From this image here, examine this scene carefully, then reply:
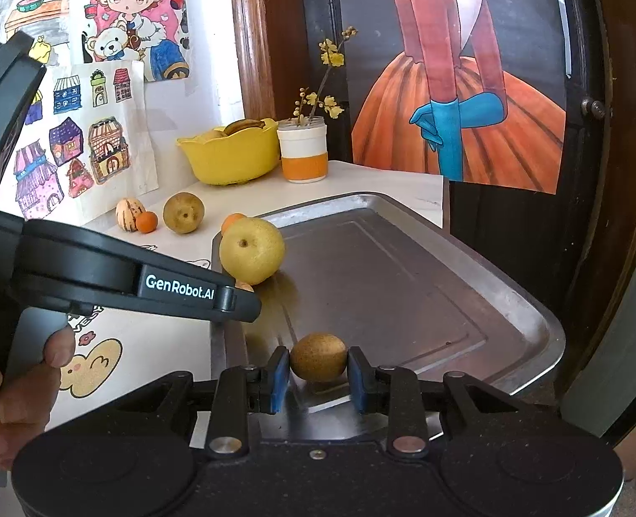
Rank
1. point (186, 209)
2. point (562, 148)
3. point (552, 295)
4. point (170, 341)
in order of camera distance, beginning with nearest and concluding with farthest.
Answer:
point (170, 341)
point (186, 209)
point (562, 148)
point (552, 295)

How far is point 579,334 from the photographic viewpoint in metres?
0.668

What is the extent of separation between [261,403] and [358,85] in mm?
816

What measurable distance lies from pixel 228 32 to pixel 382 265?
644 mm

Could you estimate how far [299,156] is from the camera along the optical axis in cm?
49.3

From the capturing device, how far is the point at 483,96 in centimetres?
63.5

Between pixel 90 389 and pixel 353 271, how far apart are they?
8.87 inches

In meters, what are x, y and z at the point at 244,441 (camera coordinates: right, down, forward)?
(-0.015, 0.037, 0.055)

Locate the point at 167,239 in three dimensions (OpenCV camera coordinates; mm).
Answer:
(-195, -27, 373)

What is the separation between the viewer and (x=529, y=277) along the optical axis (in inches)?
32.46

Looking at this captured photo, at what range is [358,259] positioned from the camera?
0.272 m

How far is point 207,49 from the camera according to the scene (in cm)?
56.2

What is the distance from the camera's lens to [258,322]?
0.705ft

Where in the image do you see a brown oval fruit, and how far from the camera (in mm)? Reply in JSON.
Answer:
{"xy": [319, 357], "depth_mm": 126}

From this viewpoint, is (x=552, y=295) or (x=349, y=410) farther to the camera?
(x=552, y=295)

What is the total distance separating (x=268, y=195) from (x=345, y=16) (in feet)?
1.884

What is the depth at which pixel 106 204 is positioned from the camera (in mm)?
419

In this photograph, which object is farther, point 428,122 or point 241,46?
point 428,122
